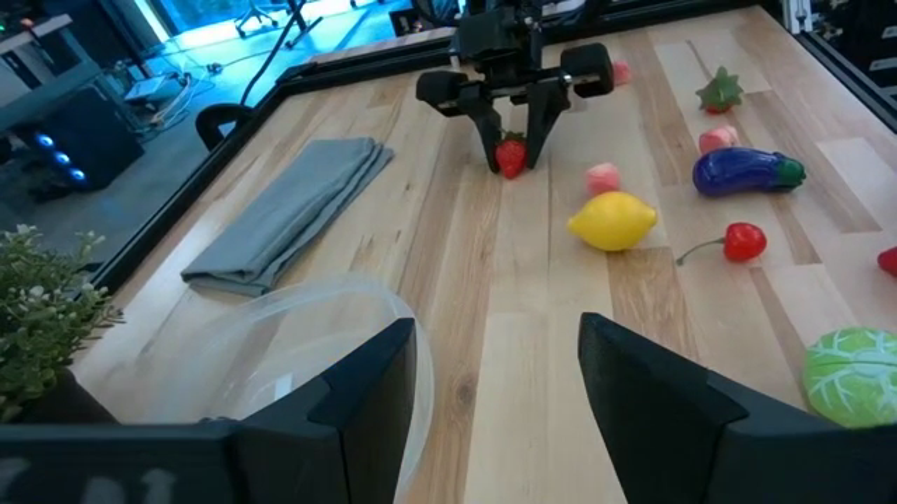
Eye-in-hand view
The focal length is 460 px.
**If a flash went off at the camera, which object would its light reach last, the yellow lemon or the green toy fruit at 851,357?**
the yellow lemon

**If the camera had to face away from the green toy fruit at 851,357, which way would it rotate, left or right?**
left

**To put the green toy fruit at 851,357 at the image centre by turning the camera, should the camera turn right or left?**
right

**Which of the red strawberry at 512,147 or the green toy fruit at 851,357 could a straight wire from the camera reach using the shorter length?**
the green toy fruit

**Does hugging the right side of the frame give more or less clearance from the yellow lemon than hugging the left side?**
less

